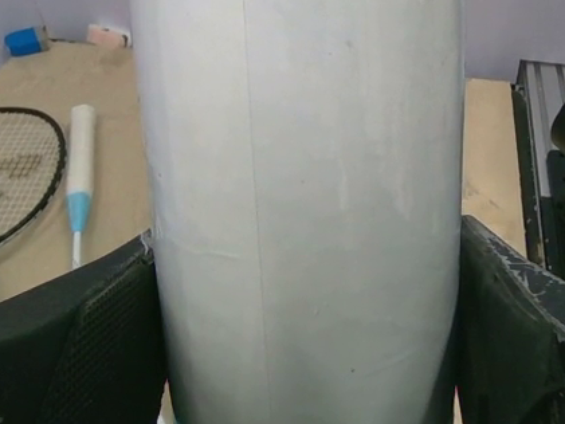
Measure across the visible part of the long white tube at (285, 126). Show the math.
True span ≈ 5.4 cm
Opposite edges: (144, 126), (460, 126)
Apparent span = 460 − 144 = 316 px
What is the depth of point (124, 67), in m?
0.793
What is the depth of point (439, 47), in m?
0.094
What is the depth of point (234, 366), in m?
0.093
